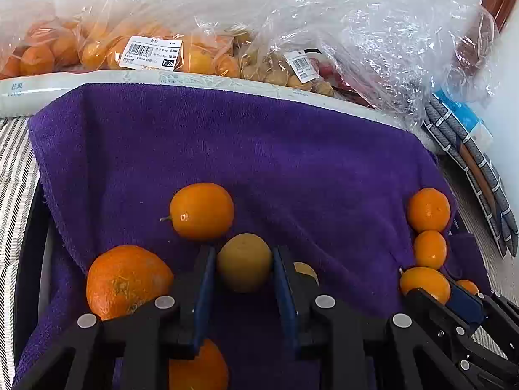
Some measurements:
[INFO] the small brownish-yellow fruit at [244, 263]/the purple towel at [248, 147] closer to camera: The small brownish-yellow fruit
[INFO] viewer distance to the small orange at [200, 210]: 0.124 meters
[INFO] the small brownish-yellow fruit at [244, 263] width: 0.027 meters
